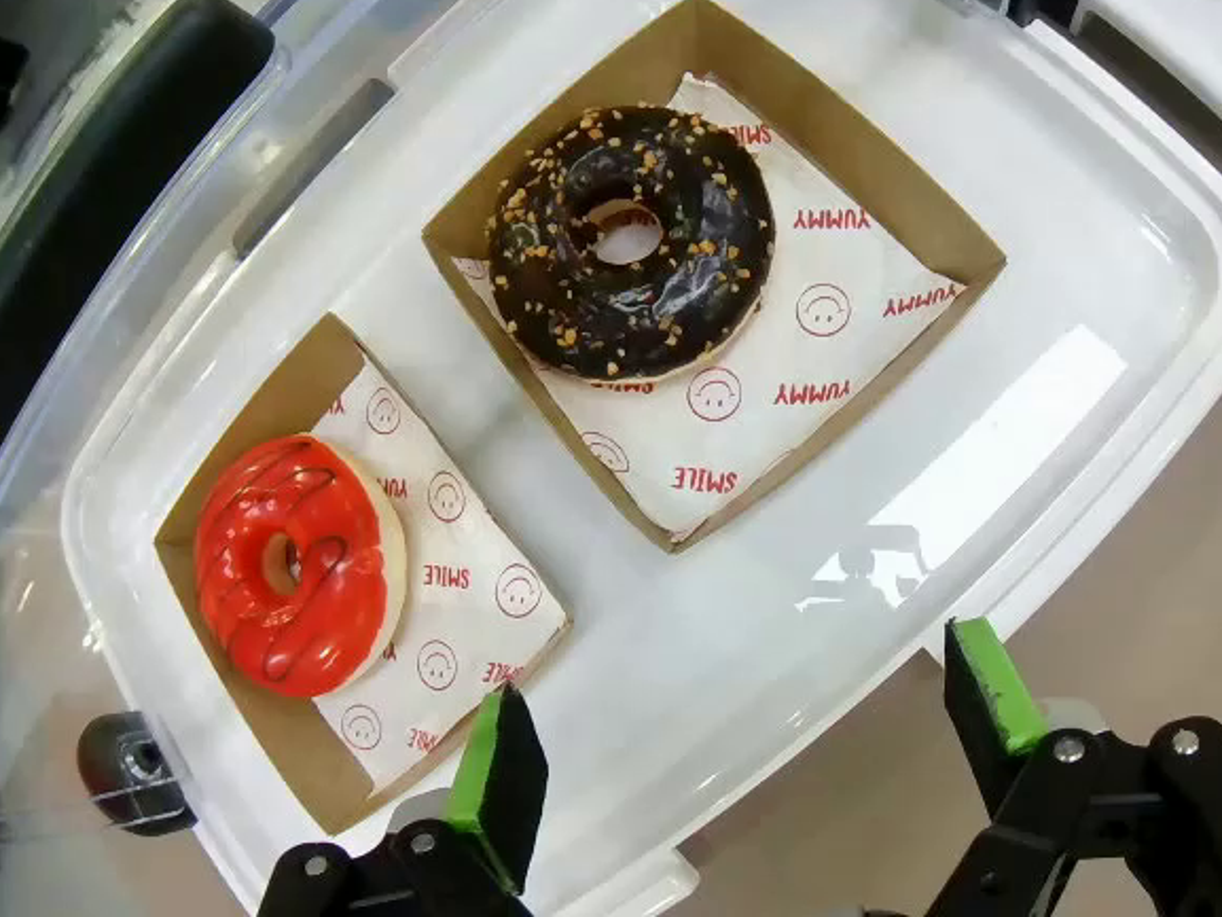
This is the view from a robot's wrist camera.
If I'm facing the camera, should I look to my left or right of the dark sprinkled donut at <604, 322> to find the red-glazed donut at <293, 492>?
Right
If a scanner moves across this frame right to left, which of the red-glazed donut at <293, 492> or the dark sprinkled donut at <604, 322> gets scanned earlier?
The dark sprinkled donut
If the photo were rotated 90 degrees clockwise, which would be further right: the dark sprinkled donut at <604, 322> or the red-glazed donut at <293, 492>?
The dark sprinkled donut
